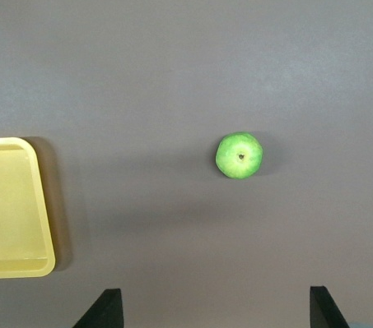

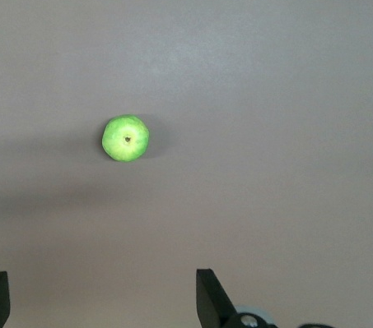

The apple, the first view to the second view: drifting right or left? Left
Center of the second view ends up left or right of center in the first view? Right
